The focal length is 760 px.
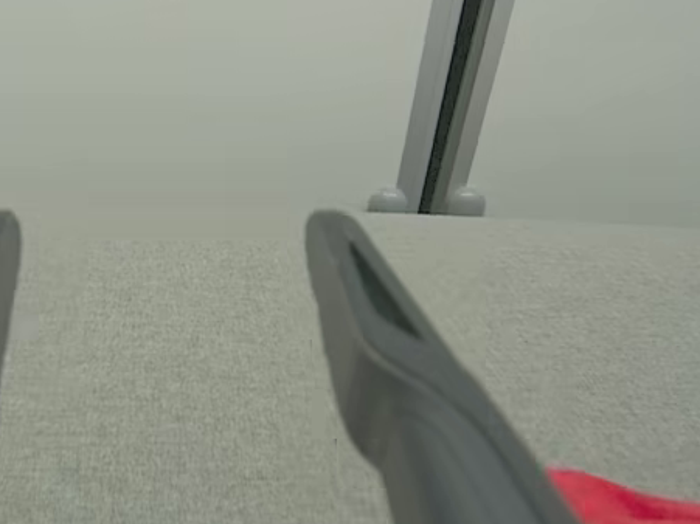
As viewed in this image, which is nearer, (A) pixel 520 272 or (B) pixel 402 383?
(B) pixel 402 383

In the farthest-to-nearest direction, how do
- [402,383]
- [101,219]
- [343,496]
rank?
[101,219]
[343,496]
[402,383]

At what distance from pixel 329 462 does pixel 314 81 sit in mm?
505

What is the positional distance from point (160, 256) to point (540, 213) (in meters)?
0.565

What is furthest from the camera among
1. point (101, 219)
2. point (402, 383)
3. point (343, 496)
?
point (101, 219)

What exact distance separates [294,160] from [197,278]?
40.4cm

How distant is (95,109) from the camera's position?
687 millimetres

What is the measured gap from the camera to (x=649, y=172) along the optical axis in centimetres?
86.3

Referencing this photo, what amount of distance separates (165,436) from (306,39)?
1.649ft

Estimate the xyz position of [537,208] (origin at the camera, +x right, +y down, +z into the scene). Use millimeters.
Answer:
(192, -59, 860)

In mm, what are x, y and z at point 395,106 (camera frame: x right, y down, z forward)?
(42, -152, 754)

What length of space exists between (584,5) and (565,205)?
0.210 m

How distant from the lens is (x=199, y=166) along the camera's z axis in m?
0.742

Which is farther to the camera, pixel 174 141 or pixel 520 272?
pixel 174 141

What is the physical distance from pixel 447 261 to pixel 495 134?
0.415 metres

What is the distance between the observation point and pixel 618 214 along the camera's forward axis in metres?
0.885

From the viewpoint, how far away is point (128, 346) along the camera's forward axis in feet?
1.034

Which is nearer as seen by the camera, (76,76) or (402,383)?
(402,383)

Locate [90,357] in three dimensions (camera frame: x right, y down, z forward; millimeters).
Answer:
(-106, 40, 303)

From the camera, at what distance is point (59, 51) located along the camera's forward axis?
0.650 metres

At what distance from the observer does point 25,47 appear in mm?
641

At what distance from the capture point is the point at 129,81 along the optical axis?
0.680 meters

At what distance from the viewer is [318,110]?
2.420 ft
